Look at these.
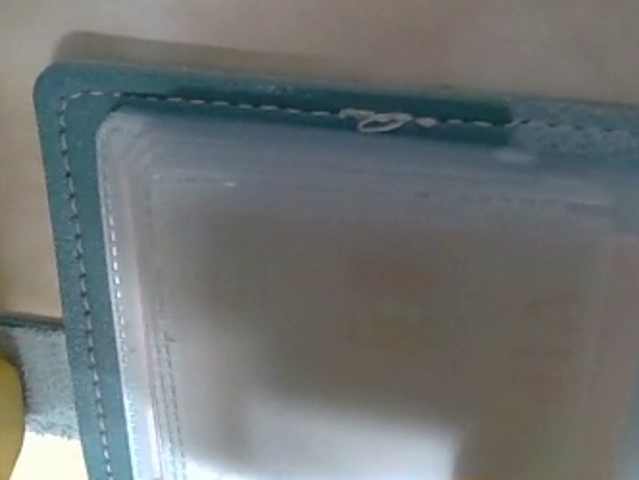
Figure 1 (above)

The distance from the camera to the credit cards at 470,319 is 9.0 cm.
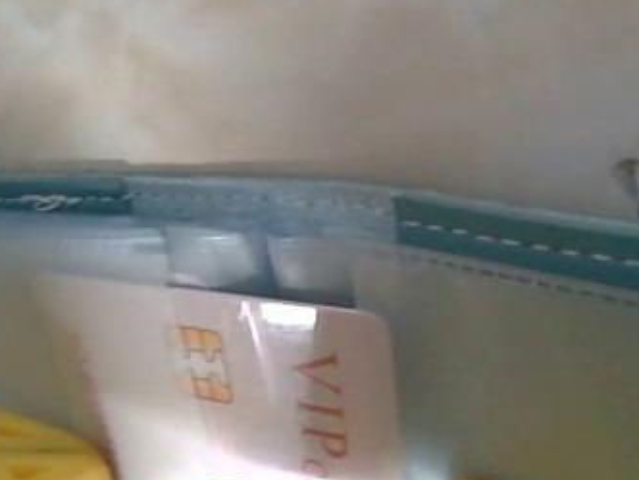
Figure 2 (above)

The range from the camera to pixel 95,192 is 10.6 cm.
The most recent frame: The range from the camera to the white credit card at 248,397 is 10.0 cm.
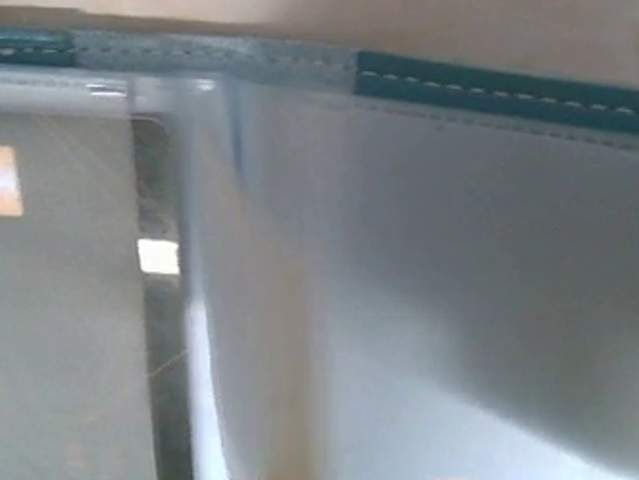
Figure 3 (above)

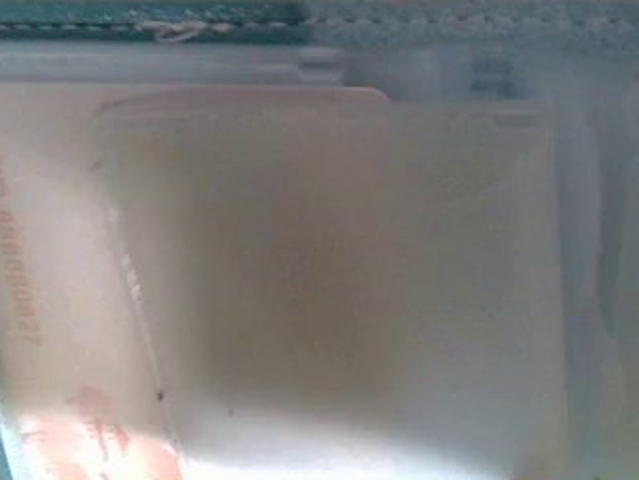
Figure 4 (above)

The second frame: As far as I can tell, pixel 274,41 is 8.7 cm from the camera.
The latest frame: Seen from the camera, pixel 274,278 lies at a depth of 9.2 cm.
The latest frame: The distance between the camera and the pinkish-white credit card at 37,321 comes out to 10.2 cm.
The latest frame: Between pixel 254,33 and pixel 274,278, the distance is 2.9 cm.
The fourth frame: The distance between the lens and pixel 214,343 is 9.7 cm.
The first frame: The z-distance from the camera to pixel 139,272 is 9.9 cm.
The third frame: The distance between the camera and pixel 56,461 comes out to 13.4 cm.
